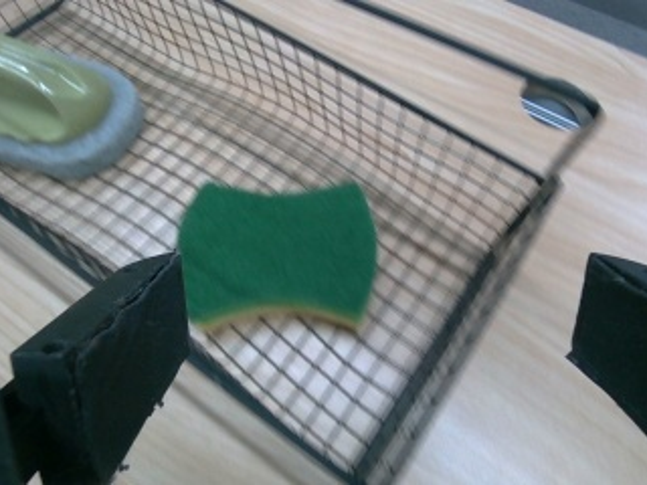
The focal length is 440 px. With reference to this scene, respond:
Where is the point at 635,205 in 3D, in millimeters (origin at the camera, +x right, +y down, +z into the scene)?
(194, -23, 262)

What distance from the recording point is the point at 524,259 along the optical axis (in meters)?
0.246

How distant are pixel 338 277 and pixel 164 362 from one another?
0.139m

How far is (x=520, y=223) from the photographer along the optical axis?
0.212 m

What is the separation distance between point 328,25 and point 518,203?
0.198 meters

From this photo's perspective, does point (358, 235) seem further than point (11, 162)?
No

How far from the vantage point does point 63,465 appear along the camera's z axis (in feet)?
0.204

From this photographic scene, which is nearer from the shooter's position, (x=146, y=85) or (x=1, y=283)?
(x=1, y=283)

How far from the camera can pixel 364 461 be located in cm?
19.8

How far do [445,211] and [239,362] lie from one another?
144mm

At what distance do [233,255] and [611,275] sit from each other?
0.171 metres

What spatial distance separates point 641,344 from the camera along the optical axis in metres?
0.072

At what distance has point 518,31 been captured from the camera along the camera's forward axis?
0.333 meters

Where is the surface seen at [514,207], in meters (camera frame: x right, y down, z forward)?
(0.115, -0.021, 0.259)

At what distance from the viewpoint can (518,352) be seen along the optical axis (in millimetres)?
222

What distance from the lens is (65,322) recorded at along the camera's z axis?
0.218 feet

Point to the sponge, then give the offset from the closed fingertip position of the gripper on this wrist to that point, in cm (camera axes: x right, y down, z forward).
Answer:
[278,251], offset (-3.6, -0.2, 10.8)

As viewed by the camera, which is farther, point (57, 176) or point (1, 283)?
point (57, 176)
